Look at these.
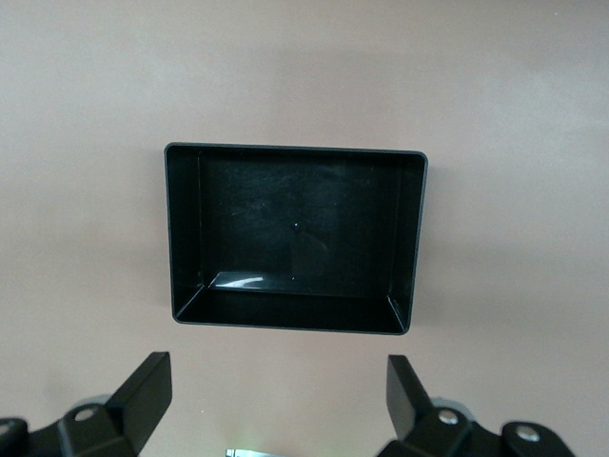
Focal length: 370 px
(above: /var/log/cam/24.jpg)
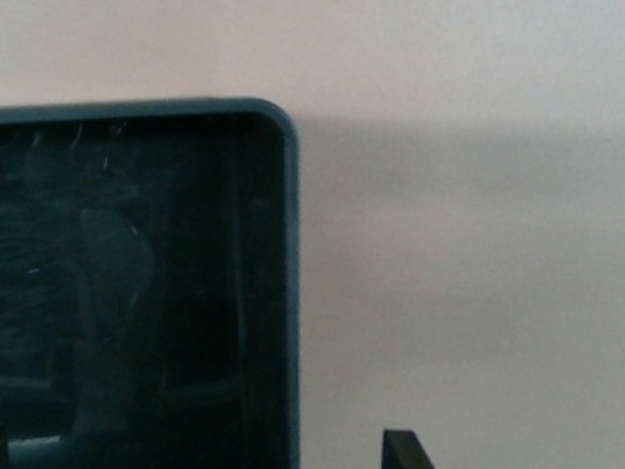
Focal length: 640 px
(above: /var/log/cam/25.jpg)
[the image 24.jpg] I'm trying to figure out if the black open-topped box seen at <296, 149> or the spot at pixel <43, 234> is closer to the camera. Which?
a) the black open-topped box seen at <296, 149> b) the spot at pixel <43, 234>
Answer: a
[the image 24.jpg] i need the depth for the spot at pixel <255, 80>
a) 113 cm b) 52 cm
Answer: b
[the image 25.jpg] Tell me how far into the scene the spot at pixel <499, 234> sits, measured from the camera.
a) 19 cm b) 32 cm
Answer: b
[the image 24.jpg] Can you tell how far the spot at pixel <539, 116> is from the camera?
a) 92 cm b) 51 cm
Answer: b
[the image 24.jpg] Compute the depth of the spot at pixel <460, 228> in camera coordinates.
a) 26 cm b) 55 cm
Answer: b
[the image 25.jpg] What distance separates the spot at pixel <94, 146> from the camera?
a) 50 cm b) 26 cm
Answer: b
